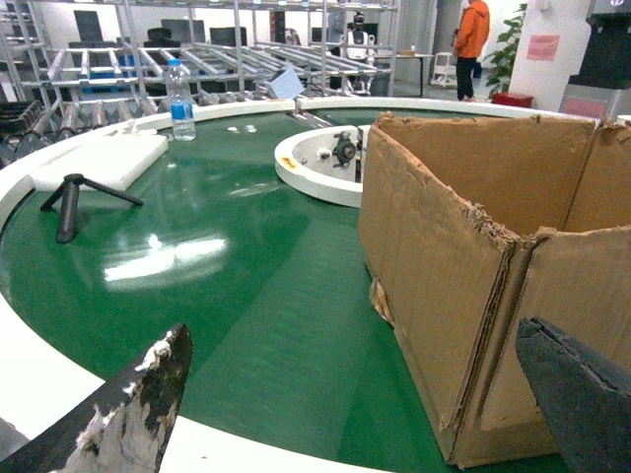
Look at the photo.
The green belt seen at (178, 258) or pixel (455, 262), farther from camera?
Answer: the green belt seen at (178, 258)
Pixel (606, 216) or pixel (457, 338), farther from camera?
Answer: pixel (606, 216)
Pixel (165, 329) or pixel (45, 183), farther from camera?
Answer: pixel (45, 183)
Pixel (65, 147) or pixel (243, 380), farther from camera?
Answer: pixel (65, 147)
